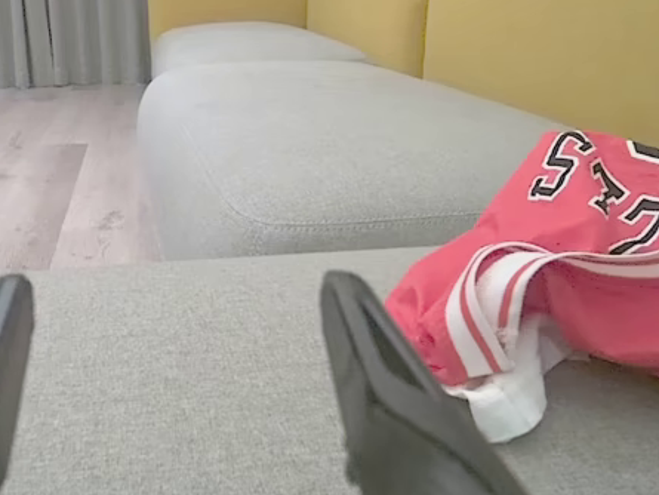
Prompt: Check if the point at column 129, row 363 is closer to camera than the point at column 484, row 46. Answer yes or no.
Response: Yes

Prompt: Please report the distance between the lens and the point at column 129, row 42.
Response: 142.9 in

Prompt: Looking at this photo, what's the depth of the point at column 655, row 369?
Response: 12.8 in

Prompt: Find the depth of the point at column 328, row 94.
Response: 46.1 in

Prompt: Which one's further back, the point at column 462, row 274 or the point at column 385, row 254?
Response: The point at column 385, row 254

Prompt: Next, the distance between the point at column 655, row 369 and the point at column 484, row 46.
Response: 49.9 in

